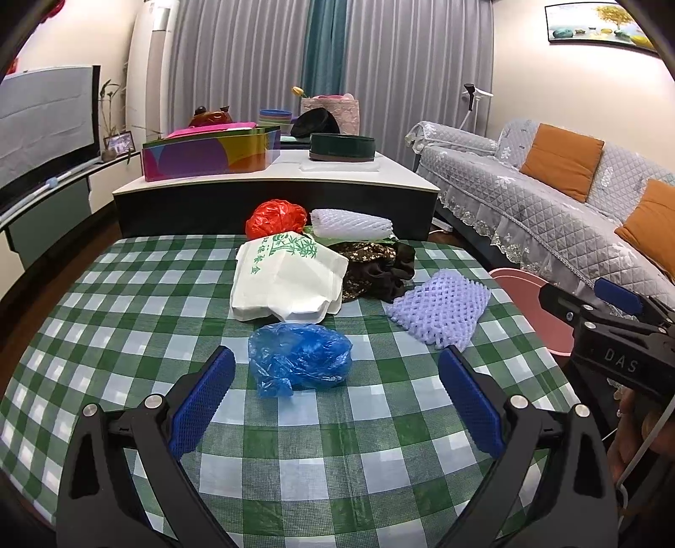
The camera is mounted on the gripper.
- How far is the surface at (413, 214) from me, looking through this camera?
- 41.4 cm.
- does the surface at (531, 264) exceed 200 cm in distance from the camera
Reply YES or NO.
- NO
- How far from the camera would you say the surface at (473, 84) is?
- 153.2 cm or so.
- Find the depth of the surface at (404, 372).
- Depth: 22.0 cm.
